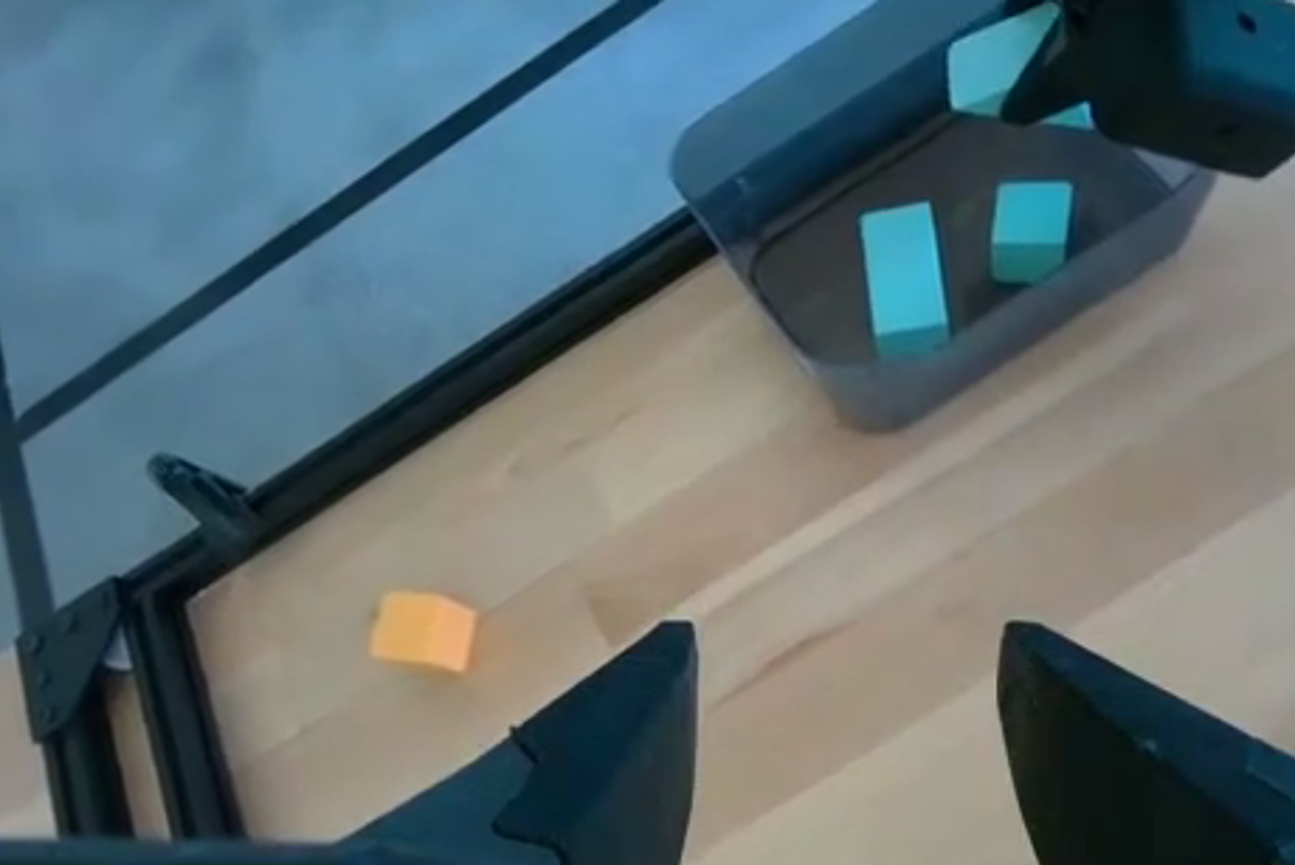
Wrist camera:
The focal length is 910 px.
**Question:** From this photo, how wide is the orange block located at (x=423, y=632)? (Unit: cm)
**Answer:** About 4.3 cm, judging by the image.

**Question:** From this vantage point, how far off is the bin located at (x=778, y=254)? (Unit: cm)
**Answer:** It's 44.1 cm away.

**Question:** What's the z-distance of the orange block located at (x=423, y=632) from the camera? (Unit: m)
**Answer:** The orange block located at (x=423, y=632) sits about 0.389 m away.

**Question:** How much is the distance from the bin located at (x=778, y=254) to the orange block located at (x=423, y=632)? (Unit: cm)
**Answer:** 23.9 cm or so.

